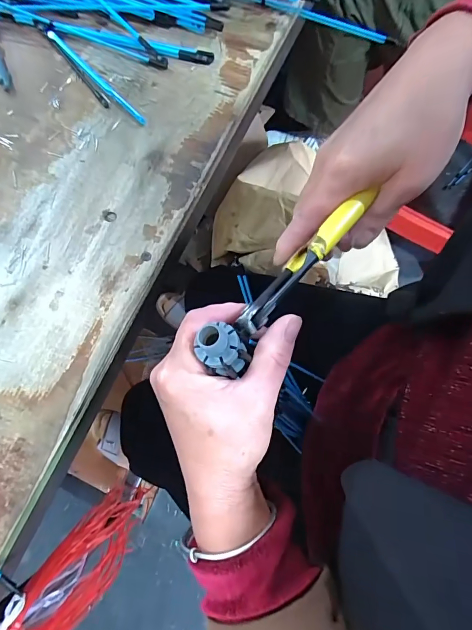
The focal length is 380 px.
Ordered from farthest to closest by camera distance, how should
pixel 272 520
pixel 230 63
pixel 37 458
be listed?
pixel 230 63 > pixel 37 458 > pixel 272 520

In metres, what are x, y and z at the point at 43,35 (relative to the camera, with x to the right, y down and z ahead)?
(-0.198, -0.285, 0.373)

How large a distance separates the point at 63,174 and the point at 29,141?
0.052m

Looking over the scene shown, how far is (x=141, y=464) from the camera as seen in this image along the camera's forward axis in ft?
1.679

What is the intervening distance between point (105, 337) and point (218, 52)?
0.302 metres

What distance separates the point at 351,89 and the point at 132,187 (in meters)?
0.633

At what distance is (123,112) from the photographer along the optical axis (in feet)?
1.151

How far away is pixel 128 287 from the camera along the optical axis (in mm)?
300

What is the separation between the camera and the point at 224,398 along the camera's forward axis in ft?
0.662

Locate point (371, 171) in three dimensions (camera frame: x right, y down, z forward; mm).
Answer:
(75, -80, 216)

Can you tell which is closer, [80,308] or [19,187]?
[80,308]

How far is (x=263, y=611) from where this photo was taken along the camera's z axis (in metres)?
0.194

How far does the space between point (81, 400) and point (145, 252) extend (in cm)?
12.7

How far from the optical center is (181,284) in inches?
43.59

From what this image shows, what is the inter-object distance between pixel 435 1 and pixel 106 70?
1.771 ft

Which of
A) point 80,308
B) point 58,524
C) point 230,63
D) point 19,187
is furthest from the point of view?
point 58,524

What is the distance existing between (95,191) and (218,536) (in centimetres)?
28.3

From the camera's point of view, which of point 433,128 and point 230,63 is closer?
point 433,128

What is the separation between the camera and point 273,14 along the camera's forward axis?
38.9 cm

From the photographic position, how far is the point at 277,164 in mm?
754

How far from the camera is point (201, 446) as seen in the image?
0.660 feet

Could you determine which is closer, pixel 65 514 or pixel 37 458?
pixel 37 458

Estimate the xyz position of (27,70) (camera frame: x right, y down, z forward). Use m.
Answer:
(-0.211, -0.246, 0.368)
